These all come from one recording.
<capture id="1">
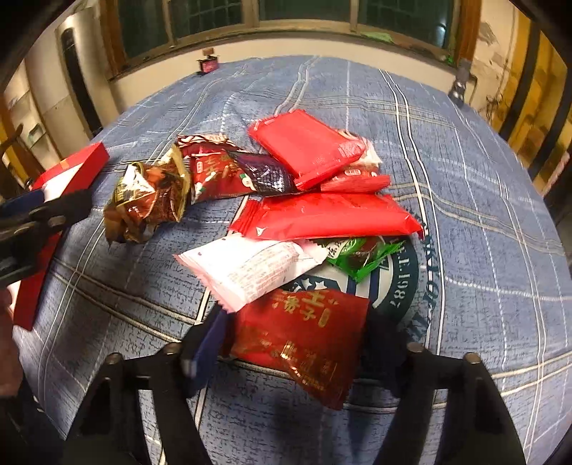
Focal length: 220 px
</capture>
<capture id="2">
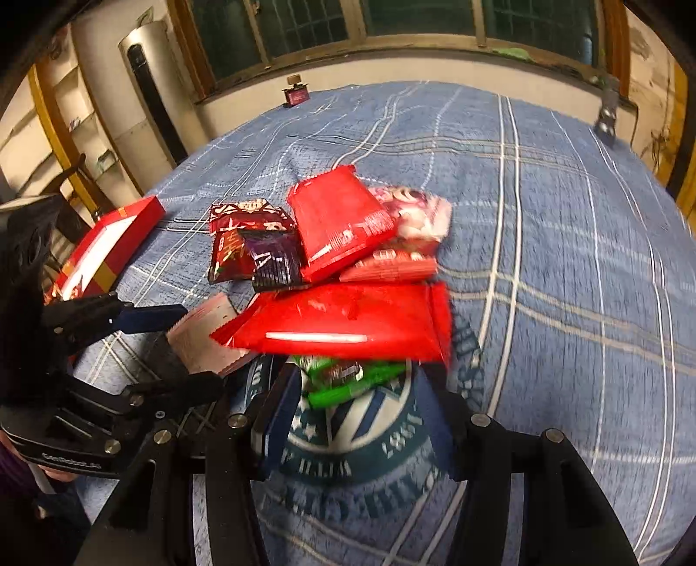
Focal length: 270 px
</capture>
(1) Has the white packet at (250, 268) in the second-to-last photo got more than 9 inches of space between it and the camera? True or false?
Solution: false
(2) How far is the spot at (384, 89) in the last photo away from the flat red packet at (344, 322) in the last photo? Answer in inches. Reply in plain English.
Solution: That's roughly 18.2 inches.
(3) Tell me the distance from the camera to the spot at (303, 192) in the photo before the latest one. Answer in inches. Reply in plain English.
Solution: I'd say 5.9 inches.
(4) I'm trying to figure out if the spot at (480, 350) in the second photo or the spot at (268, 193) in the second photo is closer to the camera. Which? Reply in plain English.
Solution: The spot at (480, 350) in the second photo, it seems.
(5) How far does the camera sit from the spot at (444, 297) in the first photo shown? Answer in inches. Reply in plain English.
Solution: It's 4.8 inches away.
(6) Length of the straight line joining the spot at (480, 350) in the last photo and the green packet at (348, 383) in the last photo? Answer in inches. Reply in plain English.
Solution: Best guess: 2.7 inches.
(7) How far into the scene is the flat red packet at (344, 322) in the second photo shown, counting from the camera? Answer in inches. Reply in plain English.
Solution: Close to 4.7 inches.
